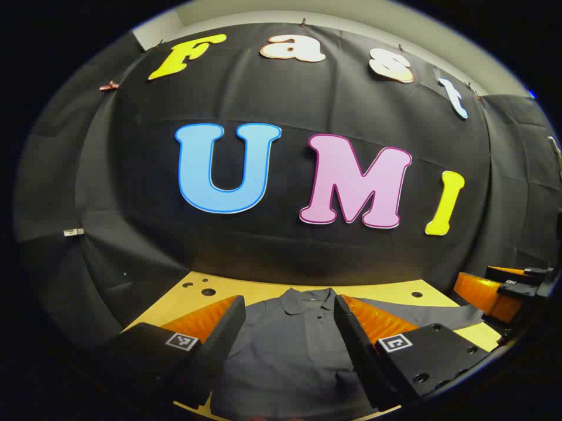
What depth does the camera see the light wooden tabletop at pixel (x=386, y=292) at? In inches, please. 23.3 inches
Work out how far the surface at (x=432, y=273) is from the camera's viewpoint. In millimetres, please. 626 millimetres
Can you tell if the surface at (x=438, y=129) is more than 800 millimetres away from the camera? no
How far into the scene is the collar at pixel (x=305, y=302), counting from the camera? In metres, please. 0.565 metres
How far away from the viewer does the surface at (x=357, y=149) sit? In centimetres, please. 50.8 centimetres
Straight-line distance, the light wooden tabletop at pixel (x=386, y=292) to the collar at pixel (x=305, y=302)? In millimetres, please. 335 millimetres
